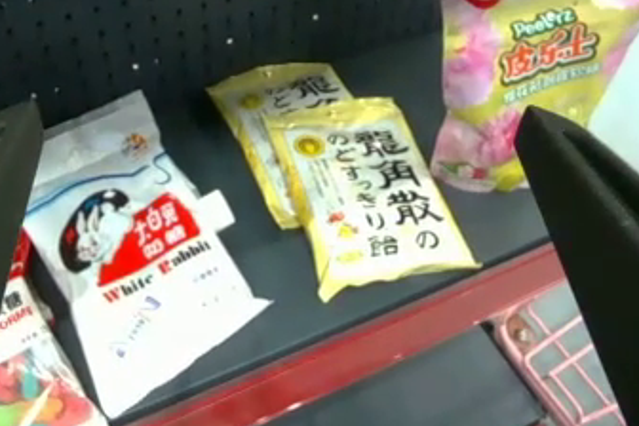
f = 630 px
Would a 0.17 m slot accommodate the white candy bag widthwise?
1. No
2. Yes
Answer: 2
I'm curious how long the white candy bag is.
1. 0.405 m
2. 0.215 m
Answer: 2
